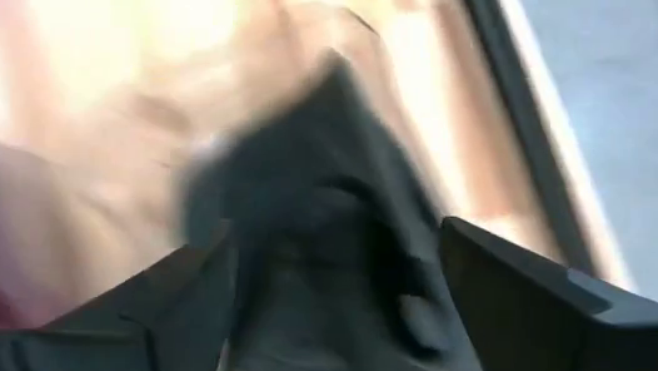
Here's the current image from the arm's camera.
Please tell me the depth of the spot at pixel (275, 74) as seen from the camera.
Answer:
30.7 cm
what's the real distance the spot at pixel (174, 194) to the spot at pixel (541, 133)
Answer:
27.6 cm
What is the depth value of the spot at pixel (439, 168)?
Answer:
31.1 cm
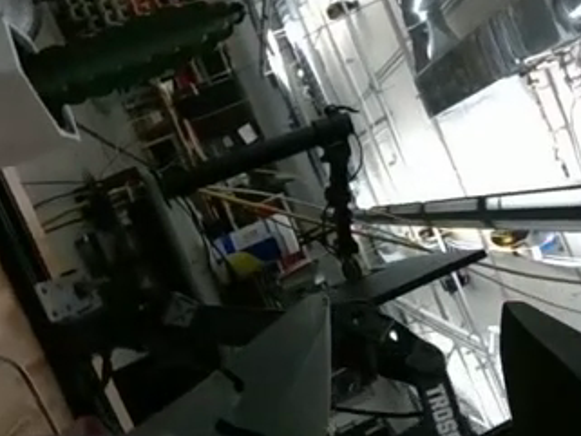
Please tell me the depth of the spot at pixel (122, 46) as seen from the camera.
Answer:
65.3 cm
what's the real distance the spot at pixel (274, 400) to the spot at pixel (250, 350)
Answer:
1.5 cm
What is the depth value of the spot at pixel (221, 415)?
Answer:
6.5 cm
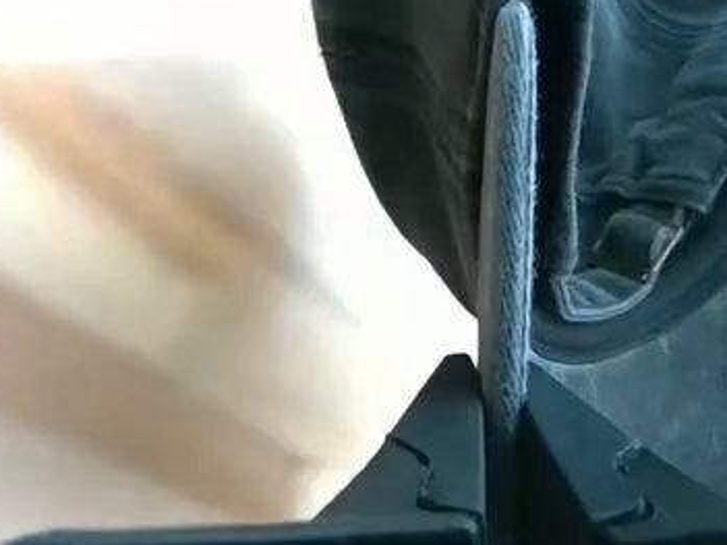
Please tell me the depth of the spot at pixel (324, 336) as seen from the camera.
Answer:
19.7 cm
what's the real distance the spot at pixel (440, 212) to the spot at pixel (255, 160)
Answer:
8.5 cm
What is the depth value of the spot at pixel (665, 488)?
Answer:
6.2 cm
